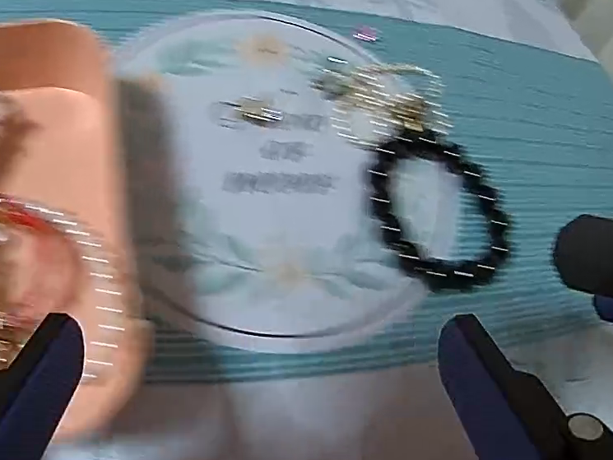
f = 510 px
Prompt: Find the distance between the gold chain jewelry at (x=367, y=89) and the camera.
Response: 28.8 centimeters

